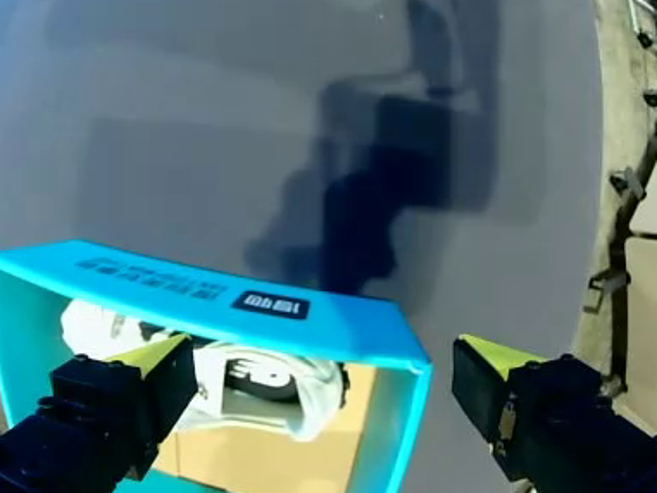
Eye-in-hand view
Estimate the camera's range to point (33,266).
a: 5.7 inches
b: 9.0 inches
b
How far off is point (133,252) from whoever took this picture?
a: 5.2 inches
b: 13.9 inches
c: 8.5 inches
b
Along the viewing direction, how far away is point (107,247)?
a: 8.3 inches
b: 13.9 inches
b
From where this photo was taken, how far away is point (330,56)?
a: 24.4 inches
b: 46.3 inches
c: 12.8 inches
c
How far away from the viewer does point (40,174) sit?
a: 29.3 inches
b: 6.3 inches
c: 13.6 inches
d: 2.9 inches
c
